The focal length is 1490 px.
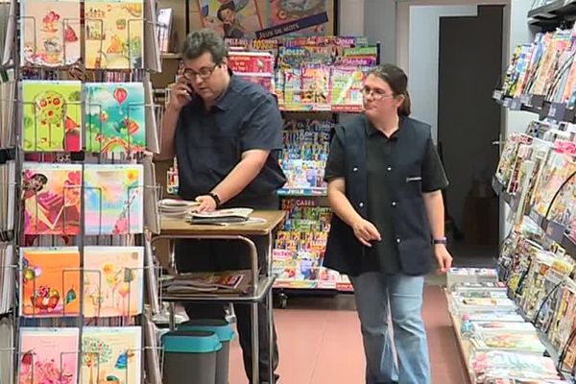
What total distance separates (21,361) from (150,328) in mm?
428

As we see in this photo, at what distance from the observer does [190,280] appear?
243 inches

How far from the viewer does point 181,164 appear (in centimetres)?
682

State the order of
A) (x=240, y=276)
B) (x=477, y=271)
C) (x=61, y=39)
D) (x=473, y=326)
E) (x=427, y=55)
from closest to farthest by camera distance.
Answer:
(x=61, y=39)
(x=240, y=276)
(x=473, y=326)
(x=477, y=271)
(x=427, y=55)

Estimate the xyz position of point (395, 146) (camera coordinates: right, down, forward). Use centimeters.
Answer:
(46, -20, 646)

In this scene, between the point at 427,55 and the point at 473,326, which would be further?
the point at 427,55

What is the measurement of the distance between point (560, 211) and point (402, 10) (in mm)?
6656

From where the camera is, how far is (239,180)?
6456mm

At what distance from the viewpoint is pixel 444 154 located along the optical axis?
15.9 m

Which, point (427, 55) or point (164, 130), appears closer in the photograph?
point (164, 130)

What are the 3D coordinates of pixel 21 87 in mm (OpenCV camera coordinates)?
(-785, -307, 4383)

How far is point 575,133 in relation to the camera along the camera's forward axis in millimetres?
6494

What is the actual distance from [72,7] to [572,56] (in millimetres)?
2787

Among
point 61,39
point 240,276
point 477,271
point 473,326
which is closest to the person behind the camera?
point 61,39

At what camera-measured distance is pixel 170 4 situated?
11617 mm

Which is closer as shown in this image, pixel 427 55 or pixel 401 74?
pixel 401 74

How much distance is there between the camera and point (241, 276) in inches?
248

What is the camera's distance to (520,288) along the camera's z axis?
27.9 feet

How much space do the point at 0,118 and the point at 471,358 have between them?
324 centimetres

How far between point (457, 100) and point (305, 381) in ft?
27.7

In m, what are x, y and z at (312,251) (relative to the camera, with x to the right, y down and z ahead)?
(0.18, 0.43, 10.85)

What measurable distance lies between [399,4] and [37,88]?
26.7ft

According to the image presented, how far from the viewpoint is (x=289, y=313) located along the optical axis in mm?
10406
